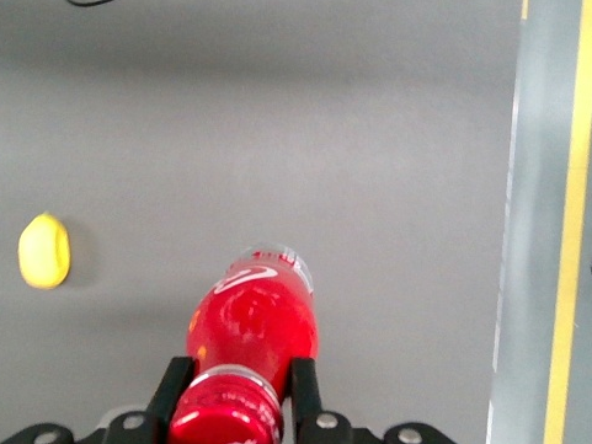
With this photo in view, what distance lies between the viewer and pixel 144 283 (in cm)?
59.5

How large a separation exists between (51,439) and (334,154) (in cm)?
53.4

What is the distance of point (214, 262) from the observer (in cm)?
60.2

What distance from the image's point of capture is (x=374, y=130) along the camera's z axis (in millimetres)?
610

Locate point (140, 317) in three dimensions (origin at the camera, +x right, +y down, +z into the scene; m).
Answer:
(-0.200, 0.124, 0.598)

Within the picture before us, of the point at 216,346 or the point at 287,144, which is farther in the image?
the point at 287,144

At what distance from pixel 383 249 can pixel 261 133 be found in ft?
0.709

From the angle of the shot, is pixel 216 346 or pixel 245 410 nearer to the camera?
pixel 245 410

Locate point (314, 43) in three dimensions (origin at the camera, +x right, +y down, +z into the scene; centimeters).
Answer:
(2.2, -22.3, 59.3)

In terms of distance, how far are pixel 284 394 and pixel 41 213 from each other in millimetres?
538

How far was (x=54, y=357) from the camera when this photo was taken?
591 mm

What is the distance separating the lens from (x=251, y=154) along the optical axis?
0.596m

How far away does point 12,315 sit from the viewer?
22.90 inches

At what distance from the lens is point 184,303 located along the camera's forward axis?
60.3 cm

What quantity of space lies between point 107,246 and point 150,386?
192mm

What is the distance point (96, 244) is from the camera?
0.585 metres

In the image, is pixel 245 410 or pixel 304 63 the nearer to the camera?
pixel 245 410
